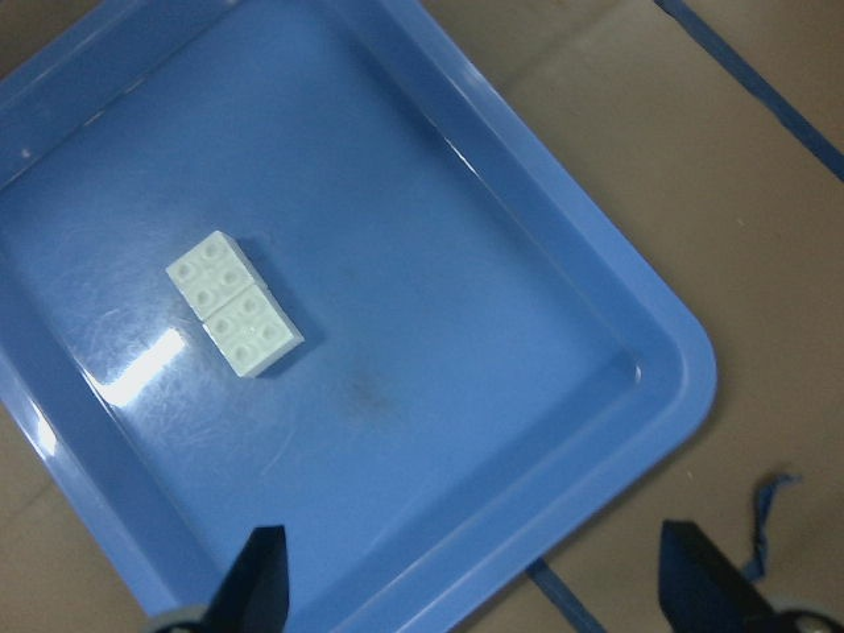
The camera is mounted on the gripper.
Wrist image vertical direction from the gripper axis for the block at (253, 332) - Up
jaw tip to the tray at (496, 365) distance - 14.1 cm
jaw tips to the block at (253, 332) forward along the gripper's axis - 13.1 cm
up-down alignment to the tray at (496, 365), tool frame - Up 2.2 cm
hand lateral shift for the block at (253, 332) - Left 9.3 cm
